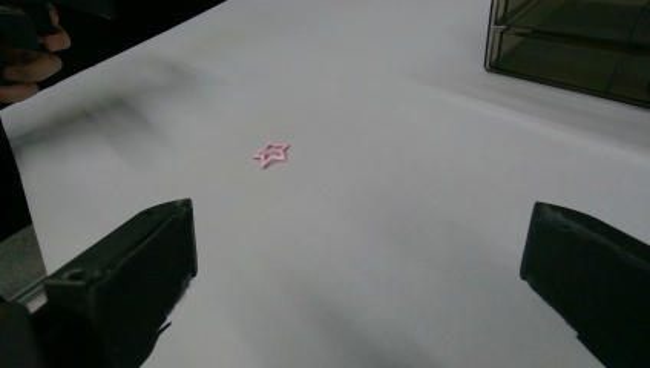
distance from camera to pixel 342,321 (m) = 0.156
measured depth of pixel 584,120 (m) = 0.203
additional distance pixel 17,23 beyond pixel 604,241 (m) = 0.167
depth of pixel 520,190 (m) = 0.180
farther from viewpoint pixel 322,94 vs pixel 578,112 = pixel 322,94
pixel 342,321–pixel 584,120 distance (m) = 0.189
